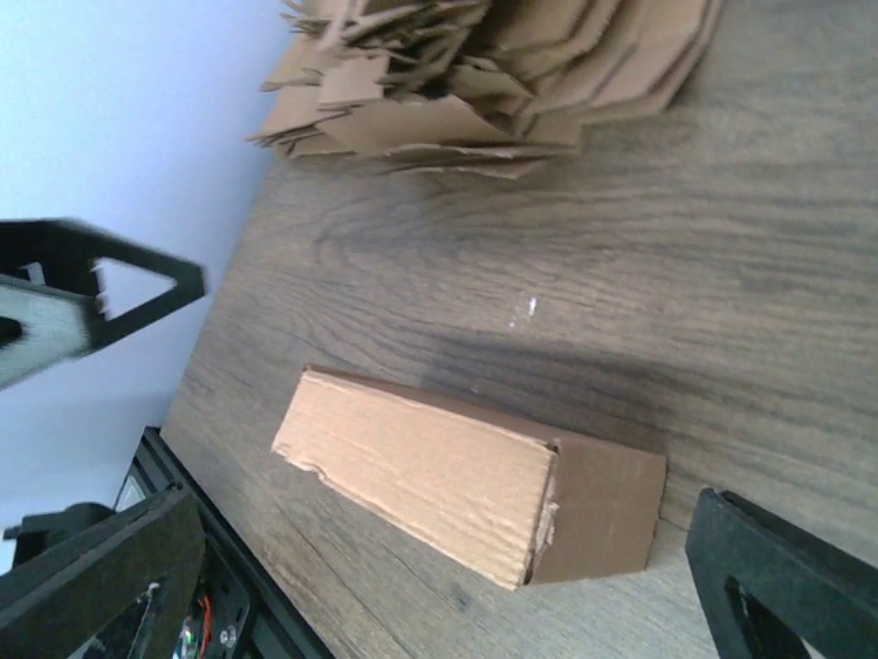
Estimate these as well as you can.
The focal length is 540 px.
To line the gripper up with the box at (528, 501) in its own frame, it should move 30 mm right and 61 mm down.
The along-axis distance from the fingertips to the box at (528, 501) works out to 71 mm.
